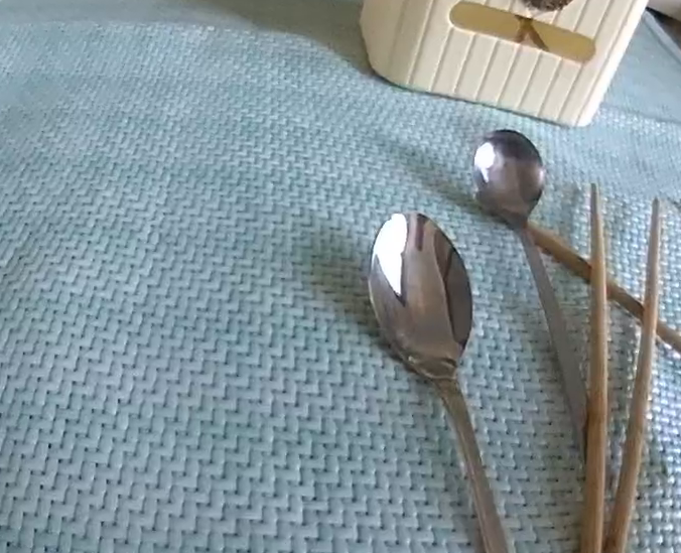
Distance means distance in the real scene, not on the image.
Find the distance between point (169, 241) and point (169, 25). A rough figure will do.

21 cm

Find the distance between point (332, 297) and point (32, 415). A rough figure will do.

12 cm

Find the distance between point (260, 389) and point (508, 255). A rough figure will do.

14 cm

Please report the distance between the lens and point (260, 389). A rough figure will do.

20 cm

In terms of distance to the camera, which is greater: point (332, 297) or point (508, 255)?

point (508, 255)

